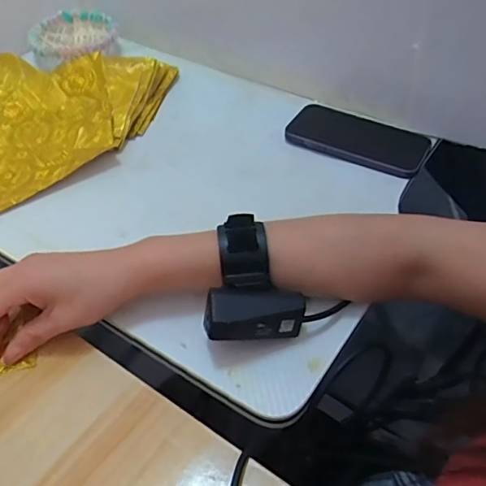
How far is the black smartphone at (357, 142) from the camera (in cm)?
56.7
